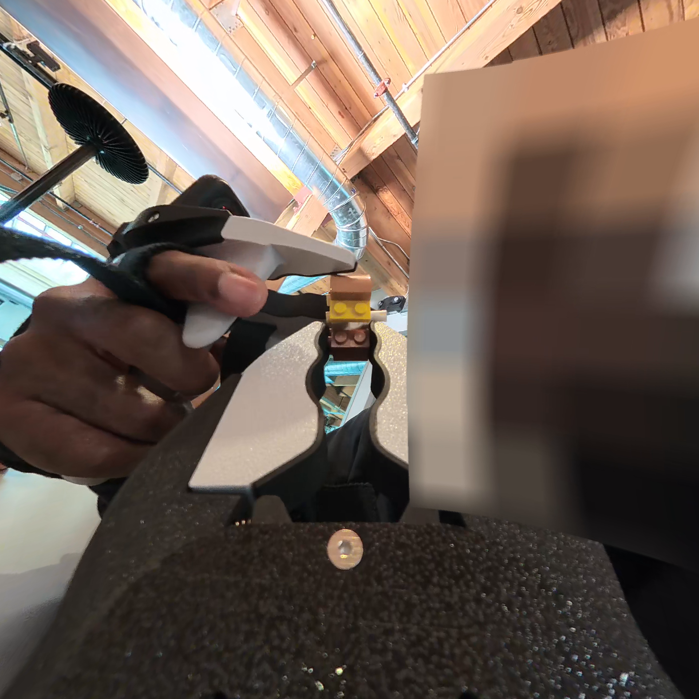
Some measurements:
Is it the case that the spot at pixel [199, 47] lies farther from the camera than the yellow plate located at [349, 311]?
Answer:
yes
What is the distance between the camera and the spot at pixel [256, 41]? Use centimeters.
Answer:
215
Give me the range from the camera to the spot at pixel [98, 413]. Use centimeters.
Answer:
12
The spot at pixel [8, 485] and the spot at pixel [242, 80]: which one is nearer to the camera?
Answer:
spot at pixel [8, 485]
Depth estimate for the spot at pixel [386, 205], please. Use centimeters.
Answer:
284
